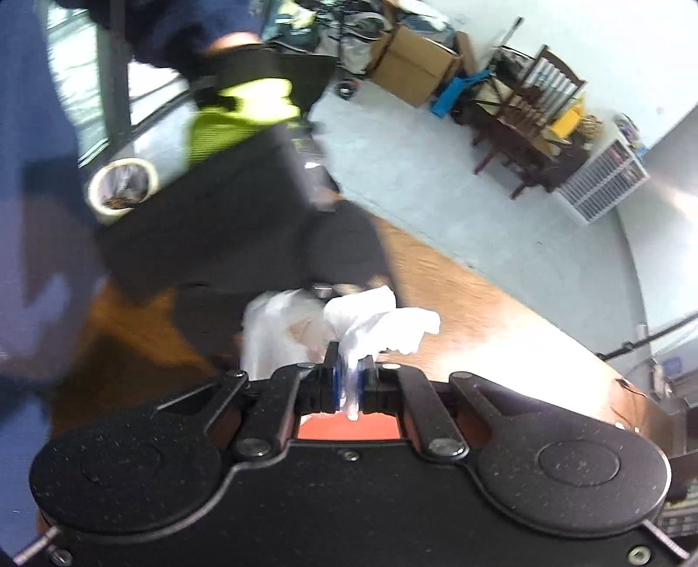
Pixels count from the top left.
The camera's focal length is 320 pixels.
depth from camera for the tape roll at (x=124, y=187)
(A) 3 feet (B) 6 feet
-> (A) 3 feet
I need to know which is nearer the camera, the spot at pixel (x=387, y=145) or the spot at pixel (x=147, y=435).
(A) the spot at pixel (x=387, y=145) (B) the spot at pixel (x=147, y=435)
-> (B) the spot at pixel (x=147, y=435)
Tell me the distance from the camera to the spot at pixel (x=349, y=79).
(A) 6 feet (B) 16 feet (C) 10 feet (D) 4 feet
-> (A) 6 feet
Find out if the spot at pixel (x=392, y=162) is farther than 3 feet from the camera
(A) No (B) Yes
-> (B) Yes
